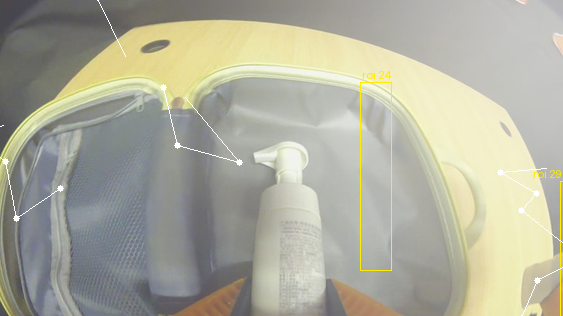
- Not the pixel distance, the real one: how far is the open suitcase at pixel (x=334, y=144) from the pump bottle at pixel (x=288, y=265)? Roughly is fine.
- Roughly 17cm
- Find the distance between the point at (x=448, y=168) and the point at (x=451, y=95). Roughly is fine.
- Roughly 26cm
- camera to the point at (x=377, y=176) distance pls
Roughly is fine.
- Roughly 22cm
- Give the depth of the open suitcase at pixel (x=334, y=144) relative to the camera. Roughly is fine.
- Roughly 25cm
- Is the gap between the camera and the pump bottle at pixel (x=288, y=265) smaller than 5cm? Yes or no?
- No
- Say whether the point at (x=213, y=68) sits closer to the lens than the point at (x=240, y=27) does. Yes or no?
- Yes
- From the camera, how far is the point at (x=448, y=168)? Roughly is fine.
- Roughly 31cm
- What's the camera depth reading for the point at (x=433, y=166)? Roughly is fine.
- Roughly 18cm
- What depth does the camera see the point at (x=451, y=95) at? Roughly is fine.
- Roughly 43cm
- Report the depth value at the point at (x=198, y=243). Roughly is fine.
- Roughly 13cm
